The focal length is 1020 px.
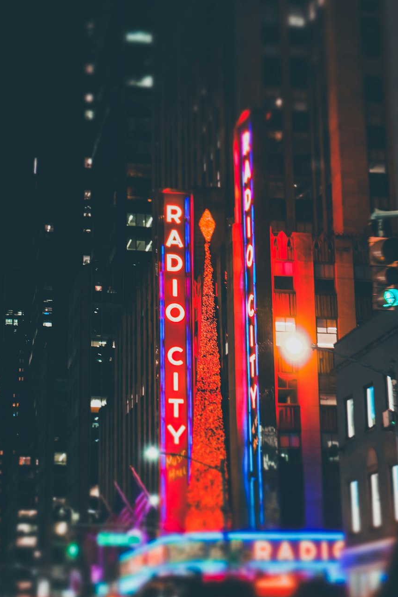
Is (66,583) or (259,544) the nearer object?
(259,544)

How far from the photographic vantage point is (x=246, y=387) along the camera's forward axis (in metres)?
58.5

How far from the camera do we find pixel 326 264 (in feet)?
223

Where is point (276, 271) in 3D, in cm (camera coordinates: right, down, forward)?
(500, -174, 6567)

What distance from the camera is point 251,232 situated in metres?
56.8

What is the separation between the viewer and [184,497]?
55.8 meters

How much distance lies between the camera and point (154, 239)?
227 feet

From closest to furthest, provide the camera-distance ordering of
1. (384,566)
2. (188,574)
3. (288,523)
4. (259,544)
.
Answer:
(384,566), (188,574), (259,544), (288,523)

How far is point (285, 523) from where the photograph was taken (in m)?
61.0

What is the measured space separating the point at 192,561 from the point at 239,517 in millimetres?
21084

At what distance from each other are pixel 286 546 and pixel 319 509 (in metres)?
45.3

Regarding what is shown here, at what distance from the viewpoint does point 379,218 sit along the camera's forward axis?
16357mm

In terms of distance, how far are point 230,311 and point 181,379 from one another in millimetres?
7447

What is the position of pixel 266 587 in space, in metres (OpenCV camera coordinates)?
(0.73, 3.13, 10.96)

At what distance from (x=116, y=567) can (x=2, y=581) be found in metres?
27.9

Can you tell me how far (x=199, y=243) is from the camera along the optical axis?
6926cm

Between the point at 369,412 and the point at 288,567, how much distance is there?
2704 centimetres

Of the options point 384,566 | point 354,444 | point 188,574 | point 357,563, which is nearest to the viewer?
point 384,566

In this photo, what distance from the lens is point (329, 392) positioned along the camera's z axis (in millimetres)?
64711

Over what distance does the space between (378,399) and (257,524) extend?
68.5ft

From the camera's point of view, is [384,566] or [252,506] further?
[252,506]

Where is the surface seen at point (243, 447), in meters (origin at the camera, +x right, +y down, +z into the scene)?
(2.55, 8.54, 58.13)

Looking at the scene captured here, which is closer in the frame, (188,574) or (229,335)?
(188,574)
